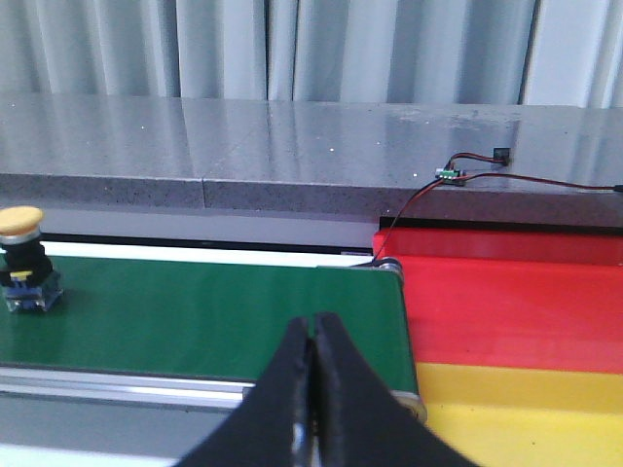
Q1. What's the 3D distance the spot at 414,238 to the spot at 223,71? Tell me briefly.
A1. Measured point to point, the spot at 414,238 and the spot at 223,71 are 0.678 m apart.

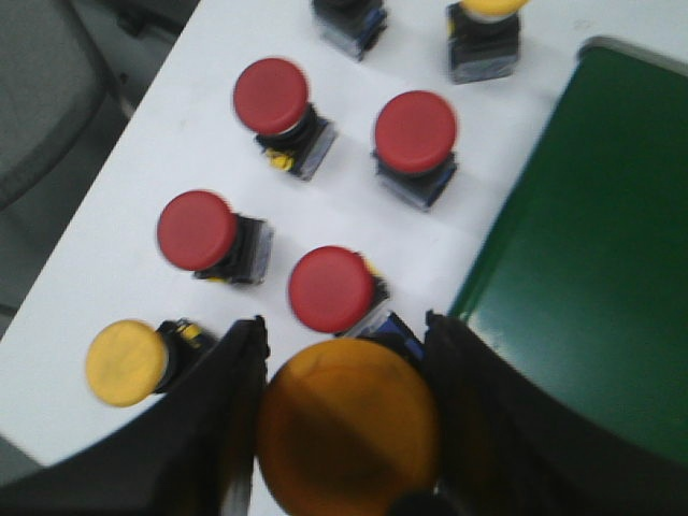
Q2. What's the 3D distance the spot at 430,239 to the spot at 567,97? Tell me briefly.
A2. Measured point to point, the spot at 430,239 and the spot at 567,97 are 0.103 m apart.

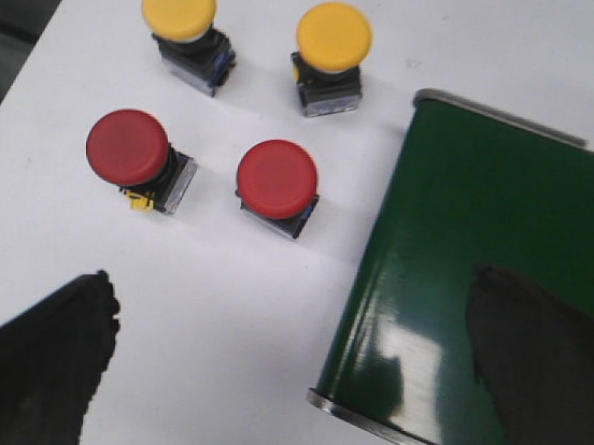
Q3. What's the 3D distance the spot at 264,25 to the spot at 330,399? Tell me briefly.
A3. Measured point to point, the spot at 264,25 and the spot at 330,399 are 0.234 m apart.

